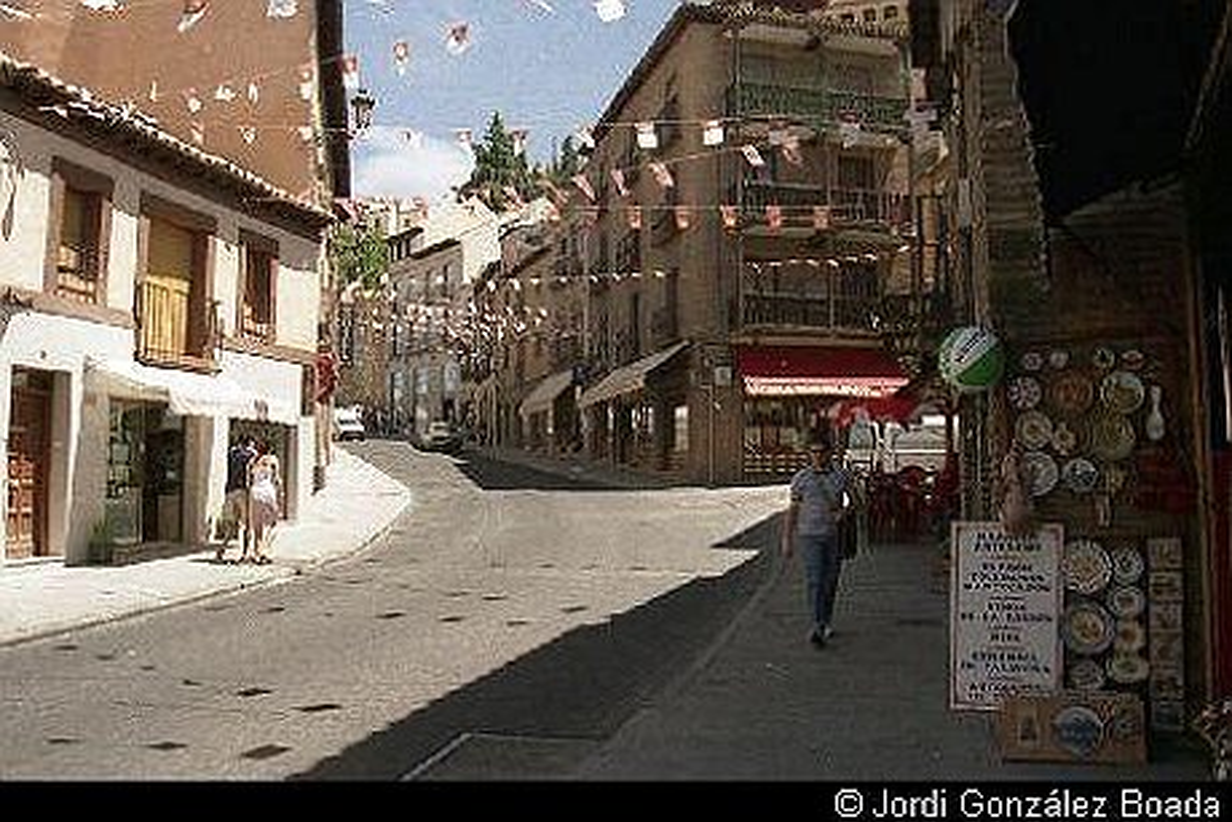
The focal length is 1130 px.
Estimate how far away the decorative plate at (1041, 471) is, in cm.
667.2
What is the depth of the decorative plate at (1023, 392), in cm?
676.6
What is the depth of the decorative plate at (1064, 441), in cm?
666.0
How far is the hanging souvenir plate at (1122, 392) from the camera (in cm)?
656.6
